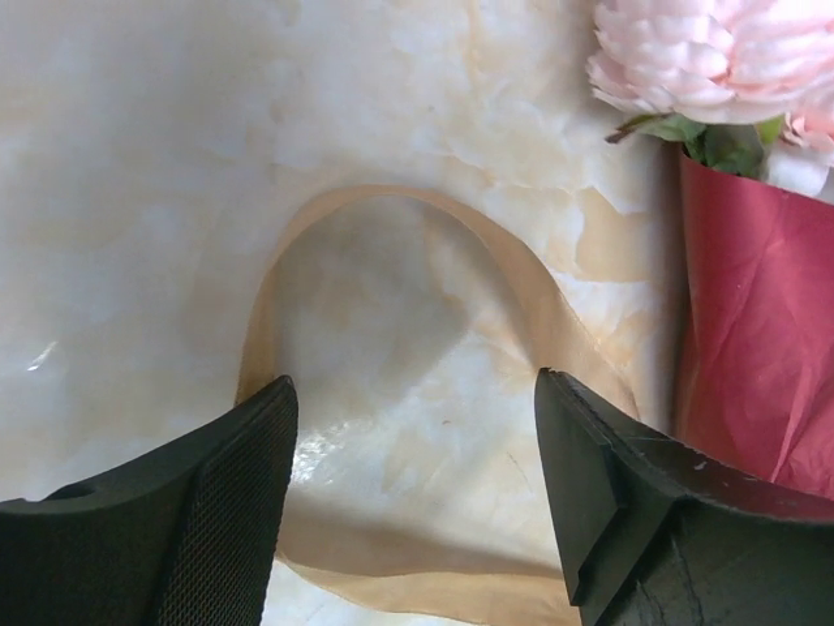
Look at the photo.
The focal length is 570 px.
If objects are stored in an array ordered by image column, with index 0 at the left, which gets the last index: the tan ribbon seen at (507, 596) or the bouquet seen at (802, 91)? The bouquet
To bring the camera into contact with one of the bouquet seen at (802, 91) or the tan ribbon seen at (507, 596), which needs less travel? The bouquet
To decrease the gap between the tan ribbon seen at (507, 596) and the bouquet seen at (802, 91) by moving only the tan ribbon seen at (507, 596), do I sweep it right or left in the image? Right
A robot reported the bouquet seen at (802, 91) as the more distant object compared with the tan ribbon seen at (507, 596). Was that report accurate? No
